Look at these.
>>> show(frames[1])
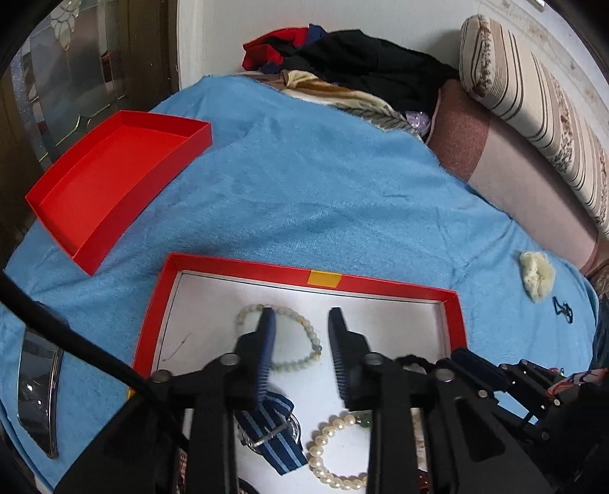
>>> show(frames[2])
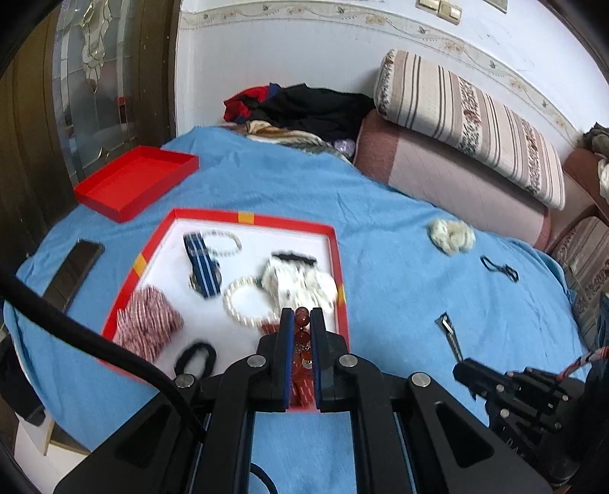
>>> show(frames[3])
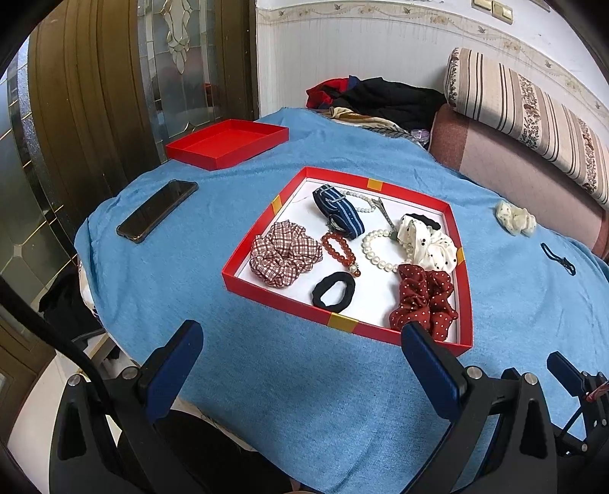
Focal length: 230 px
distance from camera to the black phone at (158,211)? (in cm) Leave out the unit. 32.3
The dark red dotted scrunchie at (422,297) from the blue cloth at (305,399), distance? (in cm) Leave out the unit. 14.7
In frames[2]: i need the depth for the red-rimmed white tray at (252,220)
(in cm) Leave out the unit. 34.8
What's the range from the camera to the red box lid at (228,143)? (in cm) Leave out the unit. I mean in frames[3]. 53.8
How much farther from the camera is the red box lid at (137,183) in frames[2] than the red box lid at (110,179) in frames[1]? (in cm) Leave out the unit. 18.6
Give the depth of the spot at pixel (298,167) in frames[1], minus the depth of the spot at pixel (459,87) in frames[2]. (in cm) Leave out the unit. -16.0
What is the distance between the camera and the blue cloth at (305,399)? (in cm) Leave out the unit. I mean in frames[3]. 16.8
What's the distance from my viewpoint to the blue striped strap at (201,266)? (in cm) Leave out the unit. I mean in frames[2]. 23.8
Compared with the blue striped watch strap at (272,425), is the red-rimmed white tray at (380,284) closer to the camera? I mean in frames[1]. No.
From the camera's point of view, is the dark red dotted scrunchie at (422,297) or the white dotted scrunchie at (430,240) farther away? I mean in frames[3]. white dotted scrunchie
